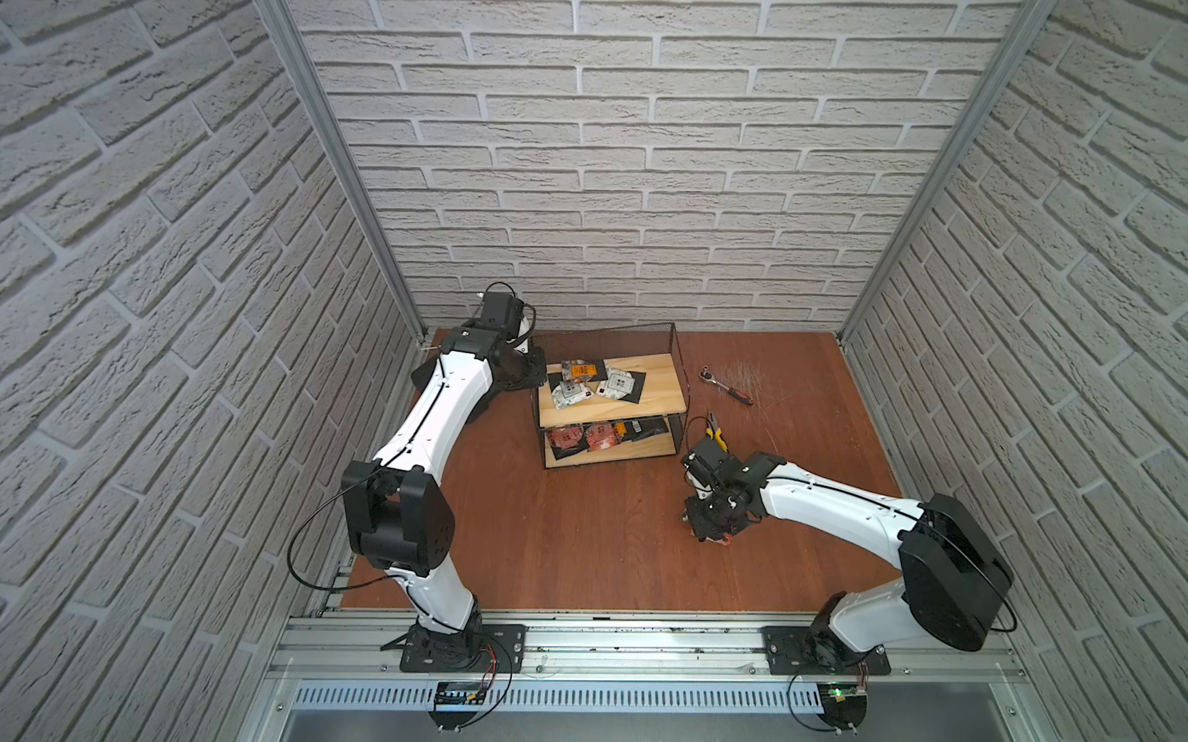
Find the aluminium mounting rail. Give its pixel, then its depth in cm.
(563, 652), 76.6 cm
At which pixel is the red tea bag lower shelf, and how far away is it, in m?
(561, 437), 0.994 m
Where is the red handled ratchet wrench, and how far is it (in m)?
(706, 373), 1.120 m
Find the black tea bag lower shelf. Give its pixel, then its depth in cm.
(636, 428), 100.9 cm
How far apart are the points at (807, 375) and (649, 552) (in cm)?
60.9
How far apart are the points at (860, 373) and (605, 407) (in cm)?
76.2
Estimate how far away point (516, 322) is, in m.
0.697
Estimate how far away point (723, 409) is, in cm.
107.6
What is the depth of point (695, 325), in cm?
125.8
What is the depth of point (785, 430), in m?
1.042
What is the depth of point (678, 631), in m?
0.785
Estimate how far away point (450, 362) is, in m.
0.574
